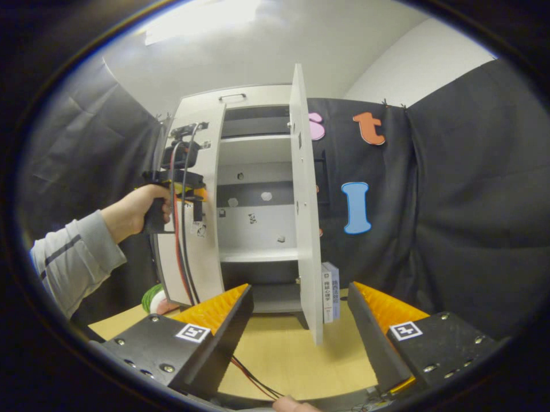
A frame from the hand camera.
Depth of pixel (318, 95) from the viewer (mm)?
Depth: 2152 millimeters.
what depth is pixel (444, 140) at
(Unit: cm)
Estimated at 67.0 centimeters.
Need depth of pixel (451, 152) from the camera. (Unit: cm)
The depth is 63.2 centimeters.
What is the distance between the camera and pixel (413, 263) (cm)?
I'd say 90.4 centimeters.
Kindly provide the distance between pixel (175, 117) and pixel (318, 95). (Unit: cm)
About 232.8 centimeters apart.
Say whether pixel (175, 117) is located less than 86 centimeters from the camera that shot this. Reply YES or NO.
YES
